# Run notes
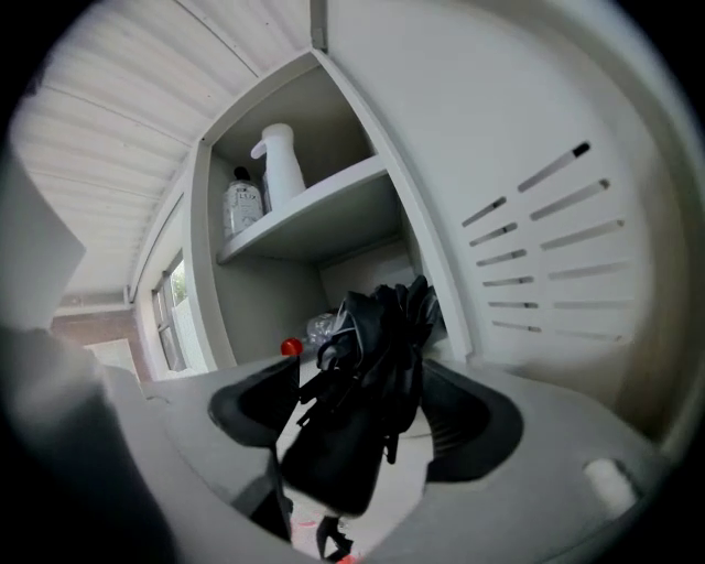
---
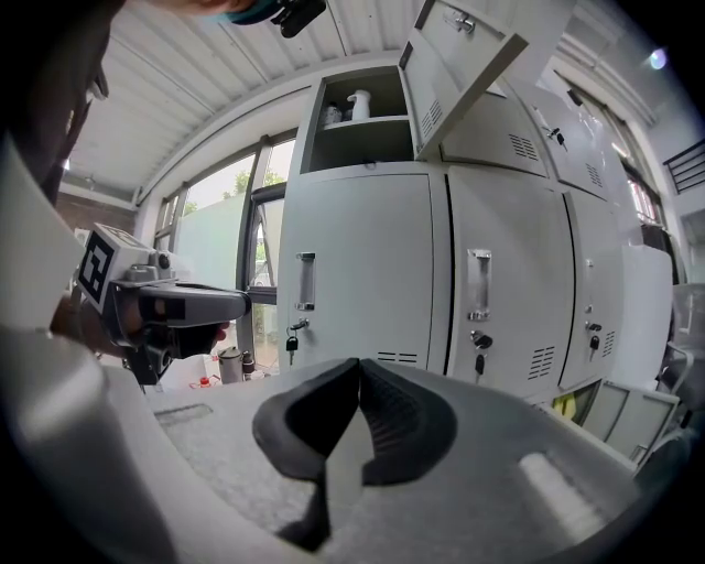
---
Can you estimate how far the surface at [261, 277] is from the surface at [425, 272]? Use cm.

130.5 cm

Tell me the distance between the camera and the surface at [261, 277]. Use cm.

123.6 cm

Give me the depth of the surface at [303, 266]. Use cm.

30.0 cm

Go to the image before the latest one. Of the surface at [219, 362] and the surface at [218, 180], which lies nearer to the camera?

the surface at [219, 362]

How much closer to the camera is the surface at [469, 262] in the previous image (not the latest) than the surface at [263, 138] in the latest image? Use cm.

112.4 cm

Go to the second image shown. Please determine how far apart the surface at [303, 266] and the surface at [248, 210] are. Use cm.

132.5 cm

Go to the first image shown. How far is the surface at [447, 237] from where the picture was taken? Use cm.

8.3 cm

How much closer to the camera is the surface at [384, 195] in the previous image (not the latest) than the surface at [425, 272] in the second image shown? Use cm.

5.2 cm

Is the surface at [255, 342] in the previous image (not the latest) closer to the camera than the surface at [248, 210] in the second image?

yes

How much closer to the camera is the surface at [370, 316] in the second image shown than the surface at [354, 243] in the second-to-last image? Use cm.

14.5 cm

